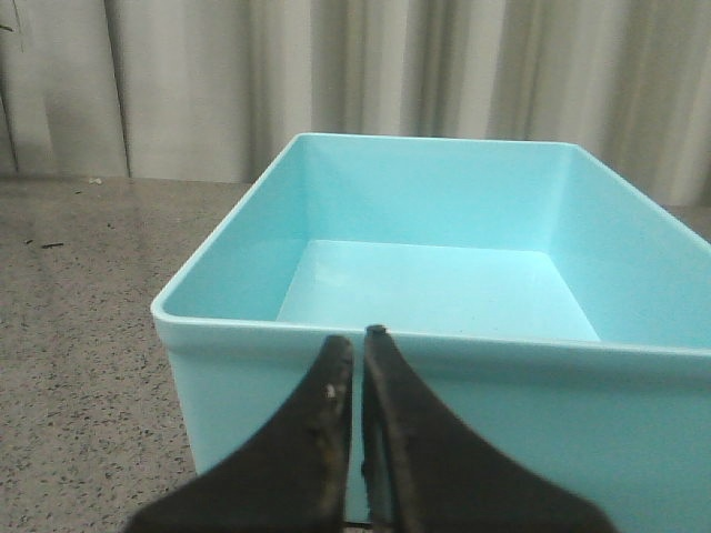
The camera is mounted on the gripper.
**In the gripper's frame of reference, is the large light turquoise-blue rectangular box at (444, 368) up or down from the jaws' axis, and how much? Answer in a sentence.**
Move 34 mm down.

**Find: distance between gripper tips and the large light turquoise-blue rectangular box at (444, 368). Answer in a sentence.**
That's about 79 mm.

